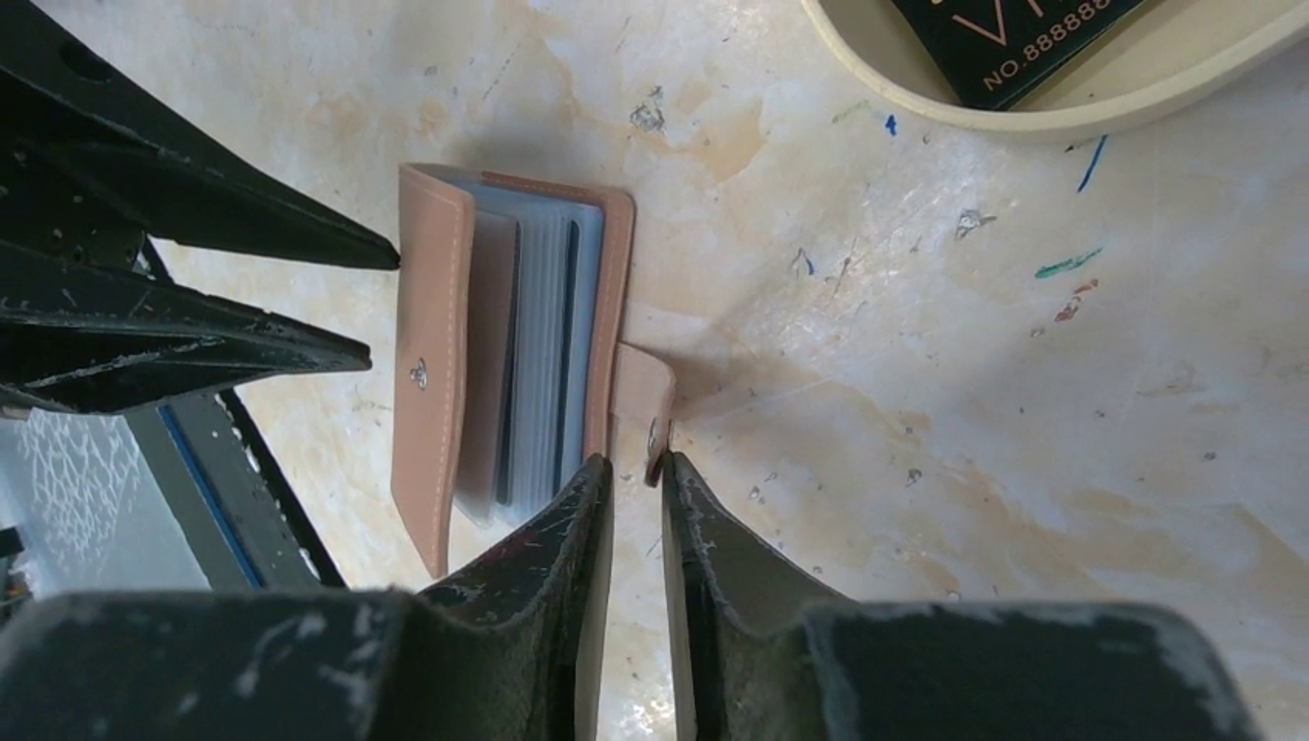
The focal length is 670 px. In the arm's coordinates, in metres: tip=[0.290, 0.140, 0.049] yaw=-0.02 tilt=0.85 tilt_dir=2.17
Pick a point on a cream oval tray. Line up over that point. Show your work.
Cream oval tray: at (1187, 42)
Going straight down, the gripper lands at: (714, 428)
Offset right in the image ≈ 0.089 m
Offset up in the image ≈ 0.082 m
Image right, in the arm's axes = (cos(yaw), sin(yaw)) = (cos(-0.02), sin(-0.02)) = (1.000, -0.020)
Image up, in the arm's axes = (-sin(yaw), cos(yaw)) = (0.020, 1.000)
Move = offset right × image right + offset up × image up = 0.089 × (1.000, -0.020) + 0.082 × (0.020, 1.000) = (0.091, 0.080) m
Goal = tip + move = (0.290, 0.140) + (0.091, 0.080) = (0.381, 0.220) m
Length of the move = √(0.091² + 0.080²) = 0.121 m
Lined up to begin with (within 0.02 m)? 0.121 ≥ 0.02, so no
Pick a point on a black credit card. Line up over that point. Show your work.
Black credit card: at (997, 42)
Going straight down, the gripper lands at: (714, 428)
Offset right in the image ≈ 0.062 m
Offset up in the image ≈ 0.083 m
Image right, in the arm's axes = (cos(yaw), sin(yaw)) = (cos(-0.02), sin(-0.02)) = (1.000, -0.020)
Image up, in the arm's axes = (-sin(yaw), cos(yaw)) = (0.020, 1.000)
Move = offset right × image right + offset up × image up = 0.062 × (1.000, -0.020) + 0.083 × (0.020, 1.000) = (0.064, 0.082) m
Goal = tip + move = (0.290, 0.140) + (0.064, 0.082) = (0.354, 0.222) m
Length of the move = √(0.064² + 0.082²) = 0.104 m
Lined up to begin with (within 0.02 m)? 0.104 ≥ 0.02, so no
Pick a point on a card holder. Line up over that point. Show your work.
Card holder: at (460, 263)
Going straight down, the gripper lands at: (714, 428)
Offset right in the image ≈ -0.045 m
Offset up in the image ≈ 0.043 m
Image right, in the arm's axes = (cos(yaw), sin(yaw)) = (cos(-0.02), sin(-0.02)) = (1.000, -0.020)
Image up, in the arm's axes = (-sin(yaw), cos(yaw)) = (0.020, 1.000)
Move = offset right × image right + offset up × image up = -0.045 × (1.000, -0.020) + 0.043 × (0.020, 1.000) = (-0.044, 0.044) m
Goal = tip + move = (0.290, 0.140) + (-0.044, 0.044) = (0.246, 0.184) m
Length of the move = √((-0.044)² + 0.044²) = 0.062 m
Lined up to begin with (within 0.02 m)? 0.062 ≥ 0.02, so no
